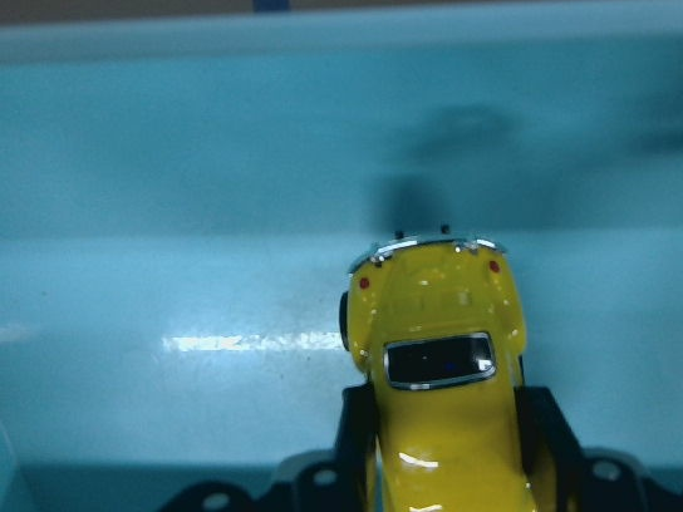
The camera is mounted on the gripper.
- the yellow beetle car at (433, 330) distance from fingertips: 34 millimeters
